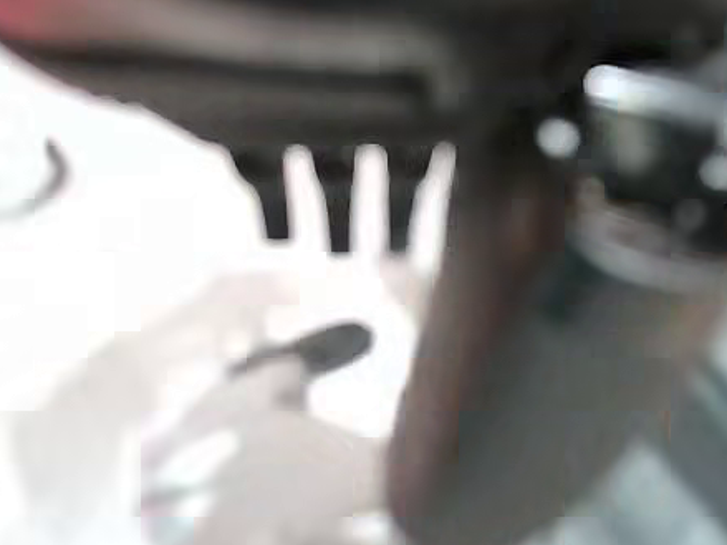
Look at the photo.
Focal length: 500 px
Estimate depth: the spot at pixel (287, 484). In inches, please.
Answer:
The camera is 7.2 in from the spot at pixel (287, 484).
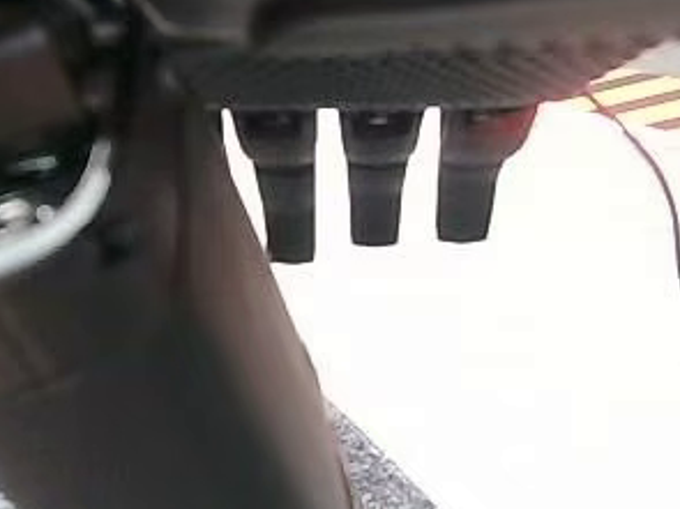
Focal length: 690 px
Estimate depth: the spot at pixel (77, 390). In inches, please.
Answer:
The camera is 2.5 in from the spot at pixel (77, 390).
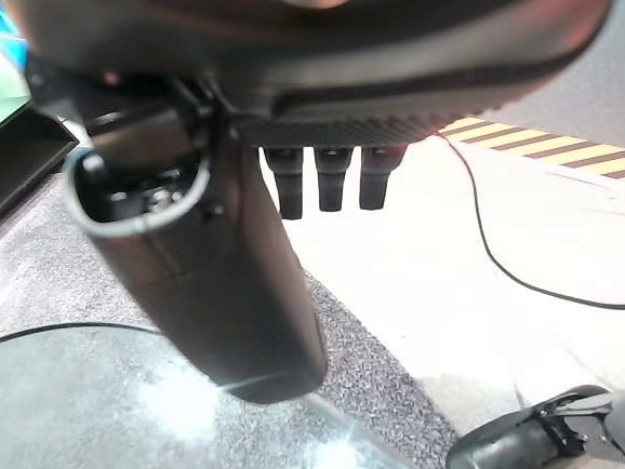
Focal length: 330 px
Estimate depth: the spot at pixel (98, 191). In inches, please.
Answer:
The camera is 2.7 in from the spot at pixel (98, 191).
